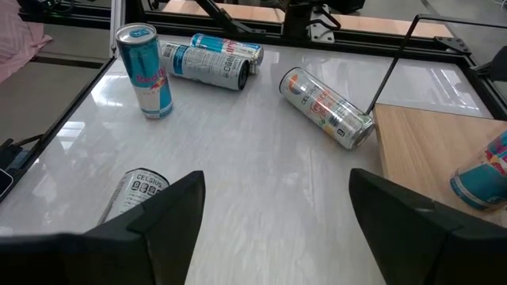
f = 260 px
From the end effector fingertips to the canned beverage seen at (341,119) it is 0.285 meters.
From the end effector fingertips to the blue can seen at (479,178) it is 0.278 meters.
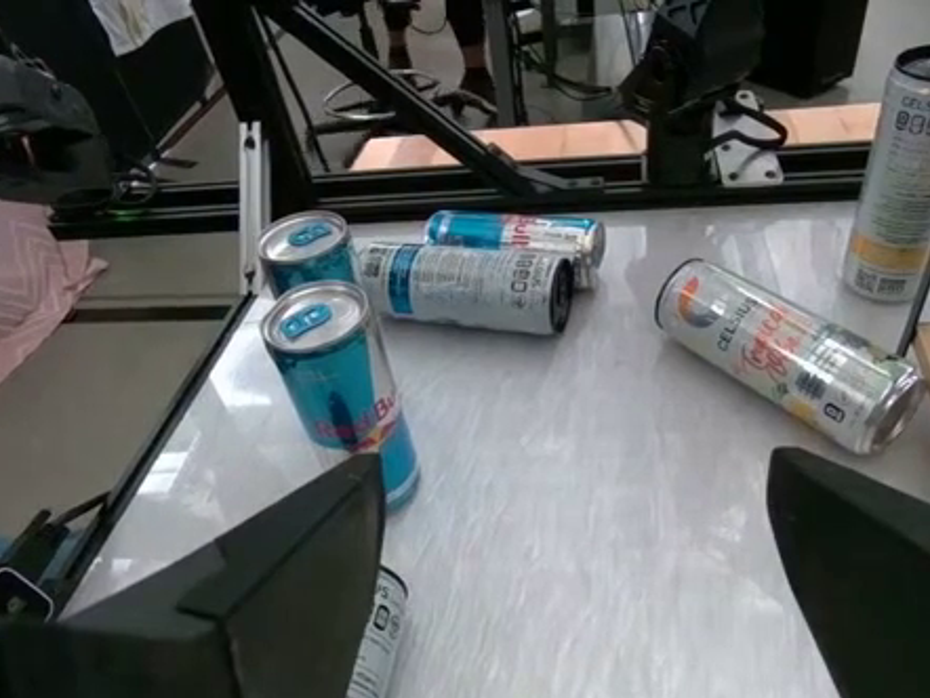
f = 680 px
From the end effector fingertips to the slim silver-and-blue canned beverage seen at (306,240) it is 0.309 meters.
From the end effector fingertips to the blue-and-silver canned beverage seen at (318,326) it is 0.235 meters.
